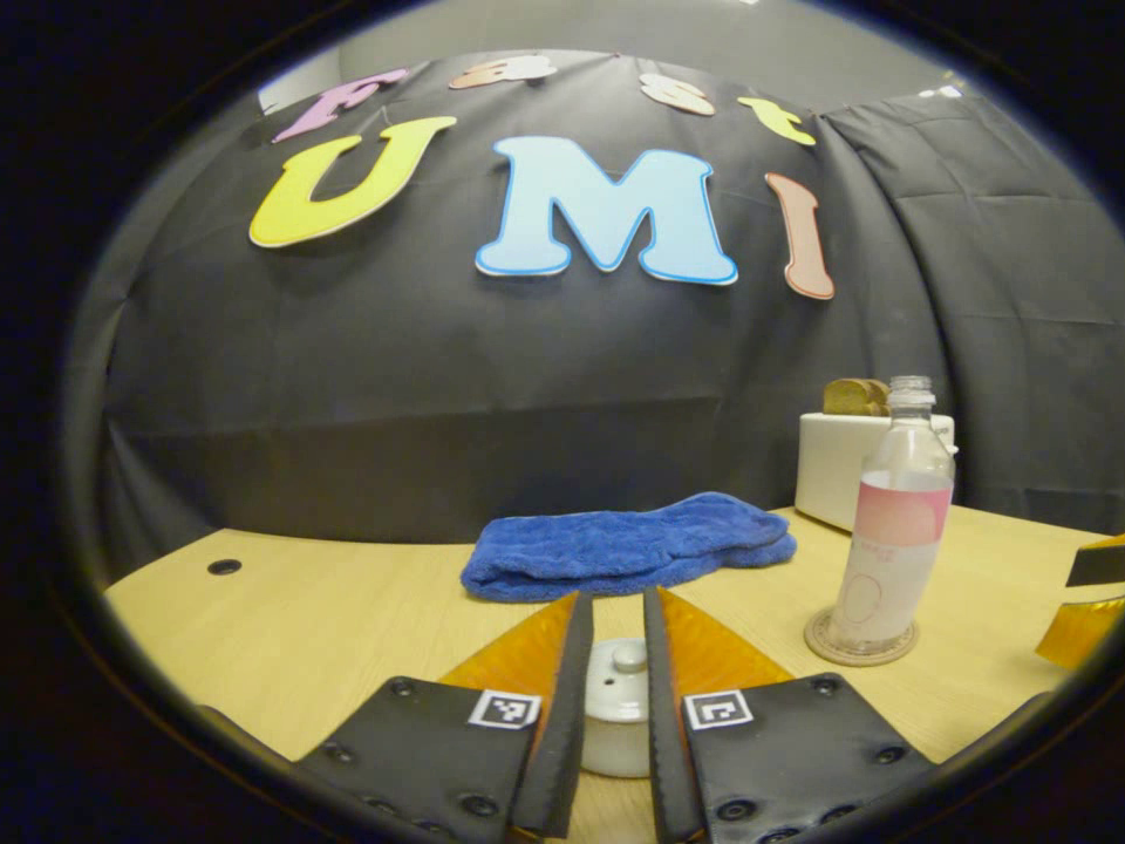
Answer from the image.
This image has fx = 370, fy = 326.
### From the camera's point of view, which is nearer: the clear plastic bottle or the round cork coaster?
the clear plastic bottle

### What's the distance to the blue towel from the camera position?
34.0 centimeters

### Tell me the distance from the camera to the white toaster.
44.4 centimeters

